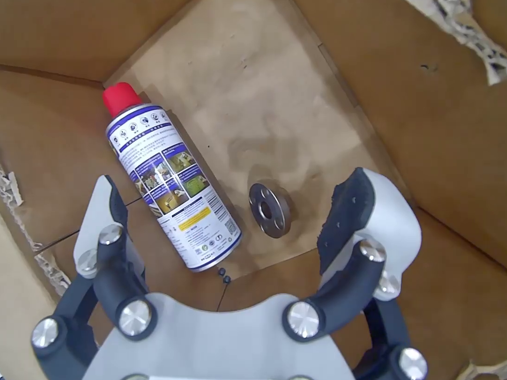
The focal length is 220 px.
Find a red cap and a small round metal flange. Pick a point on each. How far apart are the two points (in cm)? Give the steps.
Red cap: at (120, 96), depth ≈ 21.0 cm
Small round metal flange: at (269, 207), depth ≈ 21.1 cm
Offset in the image plane ≈ 17.8 cm
Depth offset = 21.1 − 21.0 = 0.1 cm
Straight-line distance = √(offset in the image plane² + depth offset²) = √(17.8² + 0.1²) = 17.8 cm
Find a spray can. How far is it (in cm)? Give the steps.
Location: (149, 147)
Opposite edges: (110, 86), (221, 260)
Size in the image = √((221 − 110)² + (260 − 86)²) = 206 px
True size ≈ 19.4 cm
Depth = focal length × true size ÷ size in the image = 220 × 19.4 ÷ 206 = 20.7 cm
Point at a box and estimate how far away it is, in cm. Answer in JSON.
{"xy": [281, 48], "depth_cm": 21.0}
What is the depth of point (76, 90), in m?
0.221
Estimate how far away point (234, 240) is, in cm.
20.8
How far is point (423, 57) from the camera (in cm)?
9.0
